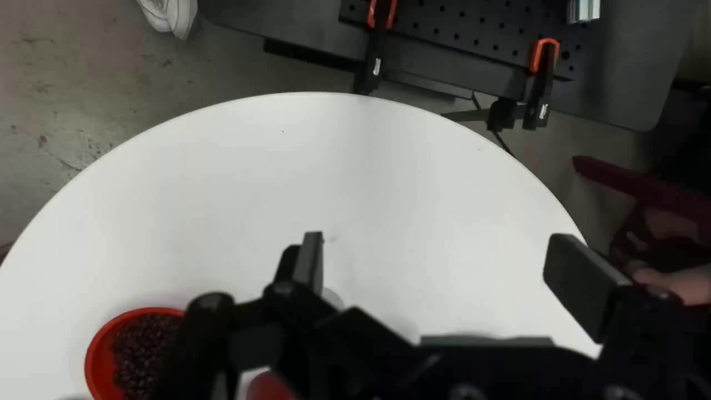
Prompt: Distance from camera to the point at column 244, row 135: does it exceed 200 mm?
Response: Yes.

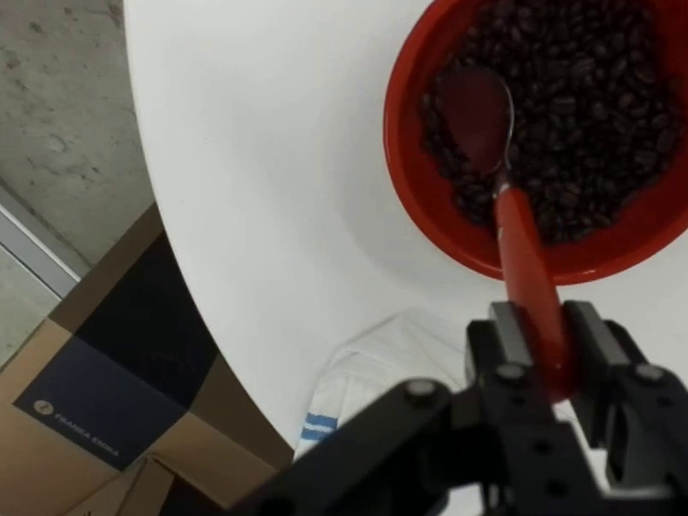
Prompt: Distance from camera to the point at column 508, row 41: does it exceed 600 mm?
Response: No.

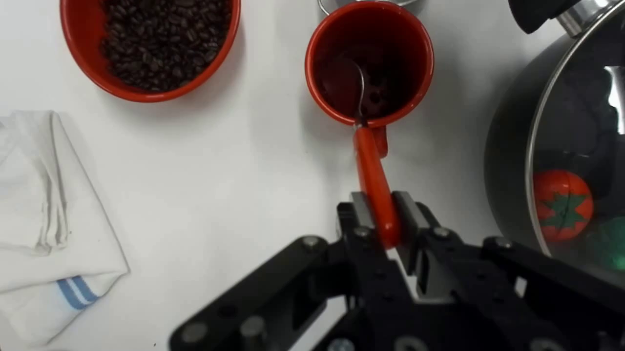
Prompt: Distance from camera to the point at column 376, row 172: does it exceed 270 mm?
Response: No.

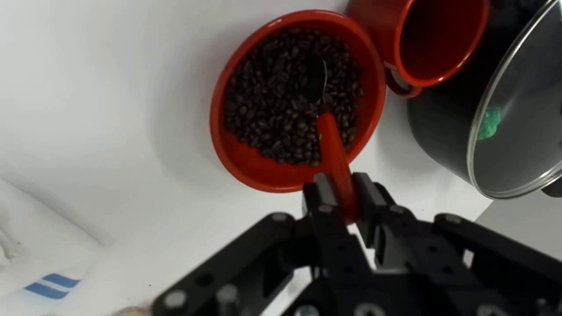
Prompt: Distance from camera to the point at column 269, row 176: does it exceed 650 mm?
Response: No.

